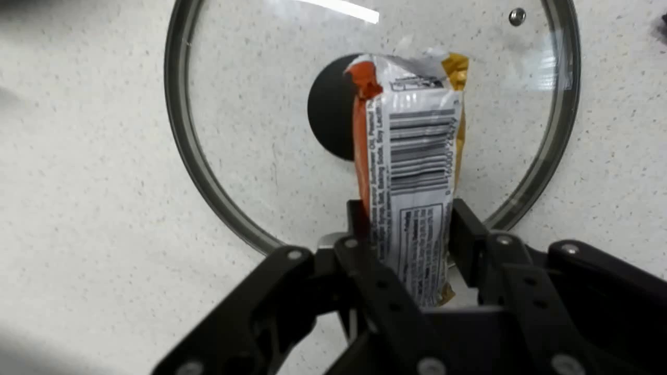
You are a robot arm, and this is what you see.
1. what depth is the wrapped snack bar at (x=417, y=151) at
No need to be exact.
14 cm.
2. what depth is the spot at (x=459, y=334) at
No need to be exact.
9 cm.
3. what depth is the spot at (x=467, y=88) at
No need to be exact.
27 cm.
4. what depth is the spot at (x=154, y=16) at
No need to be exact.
27 cm.
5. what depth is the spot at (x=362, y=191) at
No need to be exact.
15 cm.
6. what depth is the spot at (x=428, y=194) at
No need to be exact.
15 cm.
